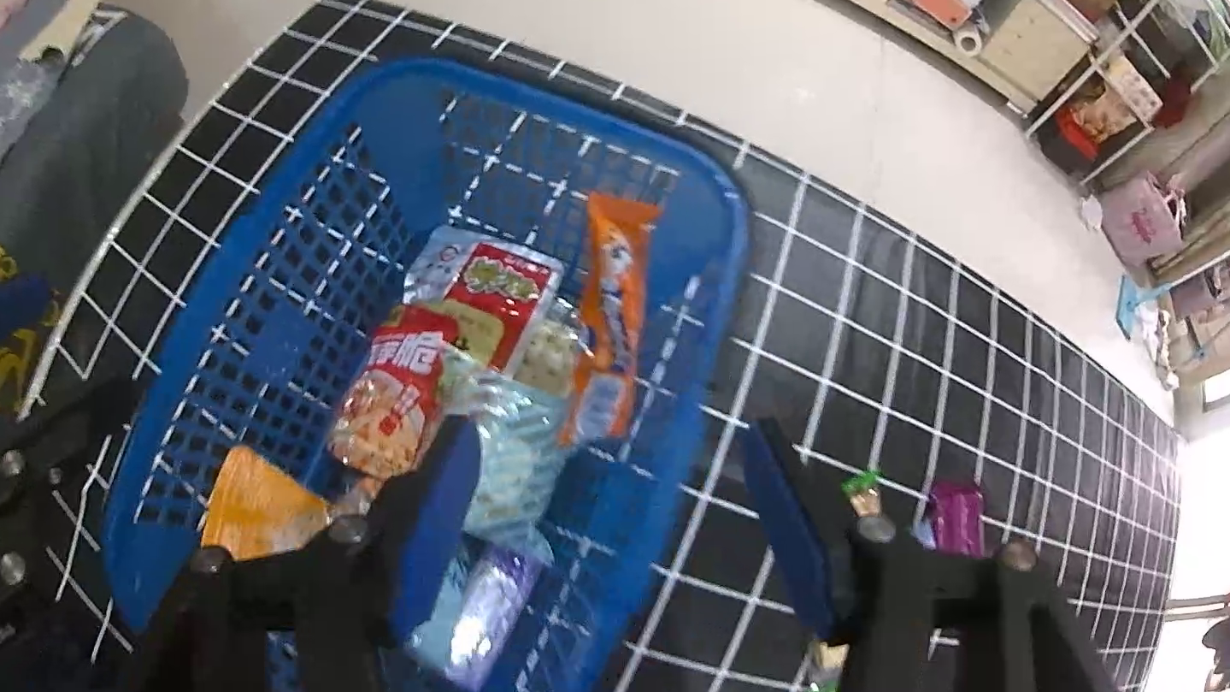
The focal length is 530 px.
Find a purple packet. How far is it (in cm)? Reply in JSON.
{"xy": [502, 579], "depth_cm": 21.0}
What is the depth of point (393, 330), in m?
0.26
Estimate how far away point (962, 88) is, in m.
1.17
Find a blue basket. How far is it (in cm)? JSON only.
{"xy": [416, 147], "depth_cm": 22.8}
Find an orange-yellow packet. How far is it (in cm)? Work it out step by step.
Pixel: (620, 224)
Endpoints: (598, 437), (624, 199)
Size in pixels = sqrt((624 - 598)^2 + (437 - 199)^2) = 239 px
Physical size ≈ 9.9 cm
Distance from the camera = focal length * physical size / size in pixels = 530 * 9.9 / 239 = 22.0 cm
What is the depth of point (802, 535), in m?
0.08
